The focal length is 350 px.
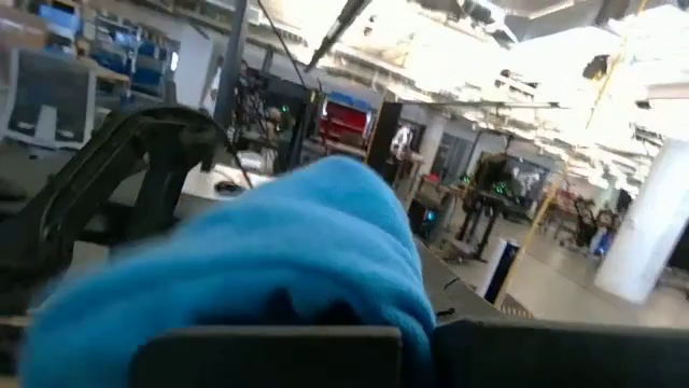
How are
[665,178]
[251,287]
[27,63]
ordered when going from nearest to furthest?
[251,287]
[27,63]
[665,178]

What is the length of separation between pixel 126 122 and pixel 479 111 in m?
4.706

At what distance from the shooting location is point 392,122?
4469 millimetres

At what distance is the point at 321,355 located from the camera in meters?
0.035

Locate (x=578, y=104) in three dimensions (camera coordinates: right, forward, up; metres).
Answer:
(2.681, 4.034, 1.074)

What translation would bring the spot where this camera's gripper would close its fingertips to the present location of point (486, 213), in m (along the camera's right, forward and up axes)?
(1.786, 4.456, -0.217)

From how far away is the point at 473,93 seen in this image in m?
4.526

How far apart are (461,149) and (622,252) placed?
210.1 centimetres

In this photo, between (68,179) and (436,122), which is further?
(436,122)

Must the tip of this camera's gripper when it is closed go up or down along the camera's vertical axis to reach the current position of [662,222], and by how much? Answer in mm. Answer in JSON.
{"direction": "down", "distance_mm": 233}

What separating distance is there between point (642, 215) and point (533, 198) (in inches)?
44.66

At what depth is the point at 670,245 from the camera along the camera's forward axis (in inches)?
128.12

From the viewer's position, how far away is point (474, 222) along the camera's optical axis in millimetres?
4611

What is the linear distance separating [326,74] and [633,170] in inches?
158.18

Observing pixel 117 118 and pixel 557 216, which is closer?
pixel 117 118

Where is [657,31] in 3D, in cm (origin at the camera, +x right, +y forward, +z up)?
(213.2, 239.3, 113.6)

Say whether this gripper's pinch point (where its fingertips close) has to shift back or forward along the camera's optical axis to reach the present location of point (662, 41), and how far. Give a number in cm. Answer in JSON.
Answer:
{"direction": "forward", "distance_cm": 235.8}

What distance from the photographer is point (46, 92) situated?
2.462 meters

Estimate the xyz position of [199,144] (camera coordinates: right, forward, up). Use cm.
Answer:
(-19.3, 44.8, 6.6)

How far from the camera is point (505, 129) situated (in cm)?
444.2

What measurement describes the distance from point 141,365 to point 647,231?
4.431 meters

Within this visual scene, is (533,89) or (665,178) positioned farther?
(533,89)

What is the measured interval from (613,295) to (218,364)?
15.357 ft

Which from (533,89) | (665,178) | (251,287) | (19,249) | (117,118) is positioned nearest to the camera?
(251,287)

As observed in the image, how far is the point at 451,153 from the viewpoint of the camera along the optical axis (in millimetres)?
4700

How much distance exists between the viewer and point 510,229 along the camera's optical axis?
4.520 m

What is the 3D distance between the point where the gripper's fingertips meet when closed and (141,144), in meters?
0.381
